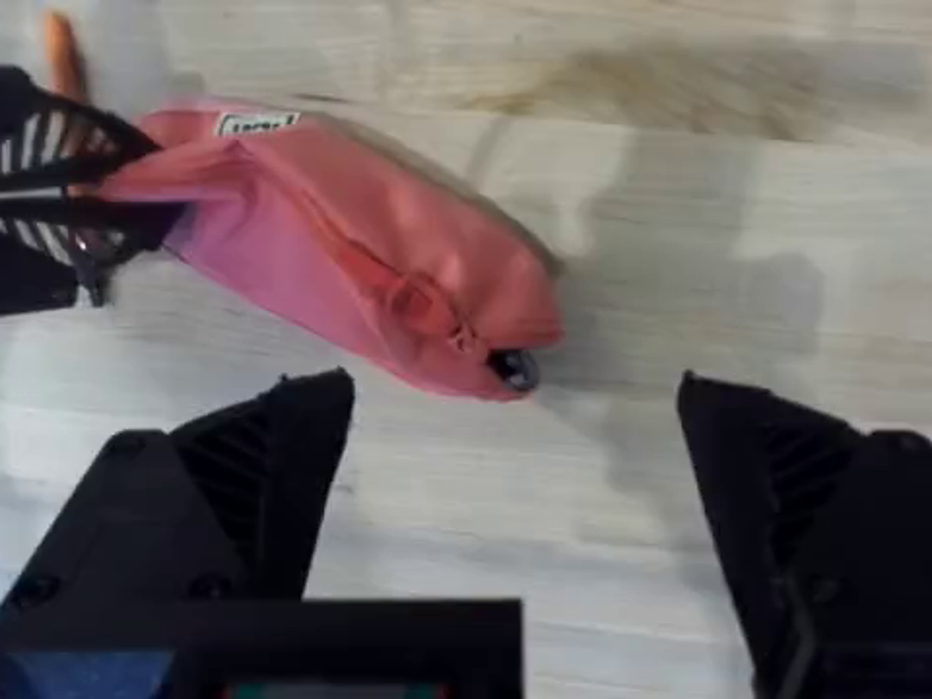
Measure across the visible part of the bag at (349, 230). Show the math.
Real size ≈ 8.4 cm
Endpoints: (296, 324), (389, 160)
Apparent size = √((389 − 296)² + (324 − 160)²) = 189 px
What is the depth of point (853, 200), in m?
0.35
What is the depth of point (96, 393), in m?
0.40
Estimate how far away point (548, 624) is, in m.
0.42
